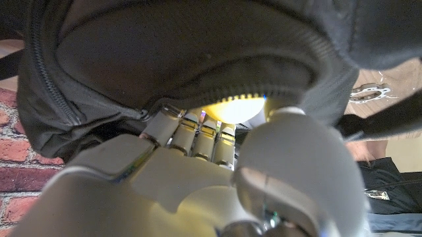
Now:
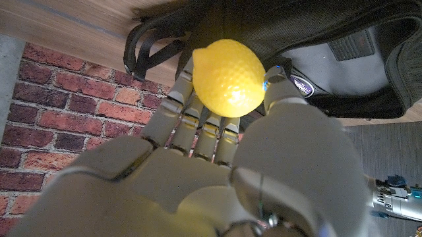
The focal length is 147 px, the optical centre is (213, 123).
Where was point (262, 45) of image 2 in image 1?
[110, 88]
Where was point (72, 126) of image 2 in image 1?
out of view
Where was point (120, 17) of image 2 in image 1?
out of view
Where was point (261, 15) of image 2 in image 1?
[77, 35]
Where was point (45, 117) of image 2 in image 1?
out of view
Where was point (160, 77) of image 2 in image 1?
hidden
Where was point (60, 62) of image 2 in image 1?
out of view
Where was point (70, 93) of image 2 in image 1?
out of view
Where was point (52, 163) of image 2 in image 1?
out of view
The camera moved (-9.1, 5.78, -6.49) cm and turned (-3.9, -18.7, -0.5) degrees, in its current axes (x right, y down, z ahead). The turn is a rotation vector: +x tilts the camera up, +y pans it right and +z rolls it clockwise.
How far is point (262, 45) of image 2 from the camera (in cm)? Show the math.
Same point in image 1: (110, 88)
Lens distortion: small, but non-square pixels can throw off triangulation
Depth ≈ 17.4 cm
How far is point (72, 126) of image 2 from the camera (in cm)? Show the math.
Same point in image 1: out of view, so can't triangulate
Depth ≈ 54.8 cm
